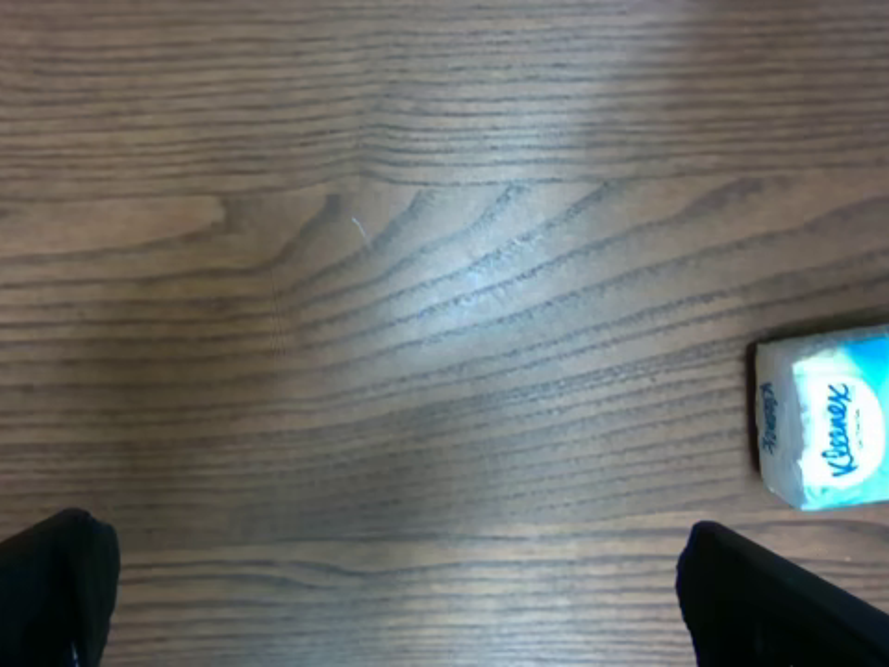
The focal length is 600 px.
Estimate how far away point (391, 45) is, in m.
0.201
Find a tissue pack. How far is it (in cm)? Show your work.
Location: (867, 391)
Opposite edges: (863, 331), (880, 500)
Apparent size = √((880 − 863)² + (500 − 331)²) = 170 px
Real size ≈ 5.4 cm
Depth = focal length × real size ÷ apparent size = 600 × 5.4 ÷ 170 = 19.1 cm
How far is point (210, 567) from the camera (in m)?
0.214
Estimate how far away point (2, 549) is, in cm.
7.7
